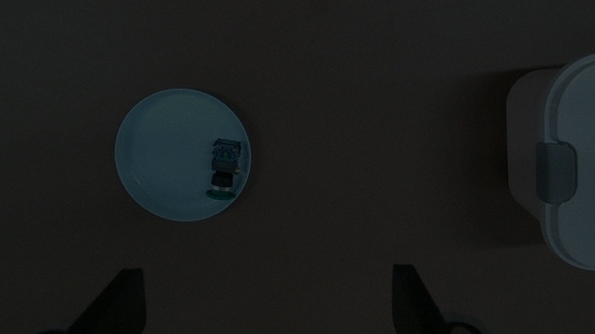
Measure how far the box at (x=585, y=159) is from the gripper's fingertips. 0.421 m
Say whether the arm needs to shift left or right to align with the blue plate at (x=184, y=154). left
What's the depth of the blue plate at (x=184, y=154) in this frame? 0.584 m
